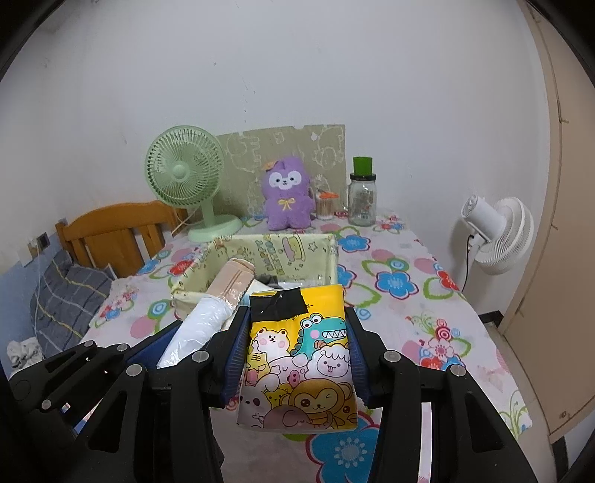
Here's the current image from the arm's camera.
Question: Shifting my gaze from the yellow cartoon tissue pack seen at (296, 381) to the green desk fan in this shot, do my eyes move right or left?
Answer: Left.

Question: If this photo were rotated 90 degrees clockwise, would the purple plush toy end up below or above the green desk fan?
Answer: Below.

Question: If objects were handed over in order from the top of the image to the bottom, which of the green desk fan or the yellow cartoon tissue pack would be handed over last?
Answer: The yellow cartoon tissue pack.

